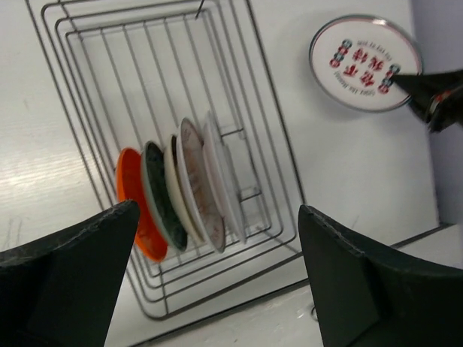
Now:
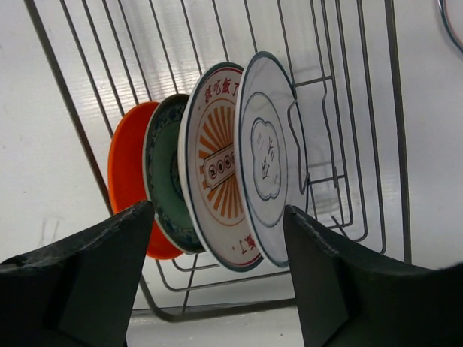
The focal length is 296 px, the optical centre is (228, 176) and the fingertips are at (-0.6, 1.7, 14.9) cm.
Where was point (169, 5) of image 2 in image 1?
[133, 87]
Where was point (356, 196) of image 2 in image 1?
[271, 208]
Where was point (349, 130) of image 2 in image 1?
[260, 162]
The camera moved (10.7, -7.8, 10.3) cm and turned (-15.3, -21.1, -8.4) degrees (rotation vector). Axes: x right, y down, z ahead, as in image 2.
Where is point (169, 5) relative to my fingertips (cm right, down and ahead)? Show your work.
In image 1: (133, 87)
Lens distortion: small
With the camera's turn undone = (133, 87) rotated by (15.3, 21.1, 8.4) degrees = (262, -10)
Shift in x = 262 - 169 = 93 px
Pixels from centre = 262 - 228 = 34 px
Depth = (focal length * move right - pixels from centre * move ahead) / shift = (296 * 10.7 - 34 * 10.3) / 93 = (3167.2 - 350.2) / 93 = 2817 / 93 = 30.3 cm
Right of the camera ≈ -6.1 cm
Down from the camera ≈ -17.7 cm
Offset = (right, down, depth) - fingertips = (-6.1, -17.7, 30.3) - (-0.6, 1.7, 14.9) = (-5.5, -19.4, 15.4) cm
Between the fingers? no
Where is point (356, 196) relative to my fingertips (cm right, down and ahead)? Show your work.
In image 1: (271, 208)
Lens distortion: small
With the camera's turn undone = (271, 208) rotated by (15.3, 21.1, 8.4) degrees = (395, 142)
Shift in y = 142 - 196 = -54 px
Pixels from centre = 142 - 176 = -34 px
Depth = (focal length * move down - pixels from centre * move ahead) / shift = (296 * (-7.8) - (-34) * 10.3) / (-54) = (-2308.8 - (-350.2)) / (-54) = -1958.6 / (-54) = 36.3 cm
Right of the camera = (x - centre x) * depth / focal length = (356 - 228) * 36.3 / 296 = 15.7 cm
Down from the camera = (y - centre y) * depth / focal length = (196 - 176) * 36.3 / 296 = 2.5 cm
Offset = (right, down, depth) - fingertips = (15.7, 2.5, 36.3) - (-0.6, 1.7, 14.9) = (16.3, 0.8, 21.4) cm
Between the fingers? no
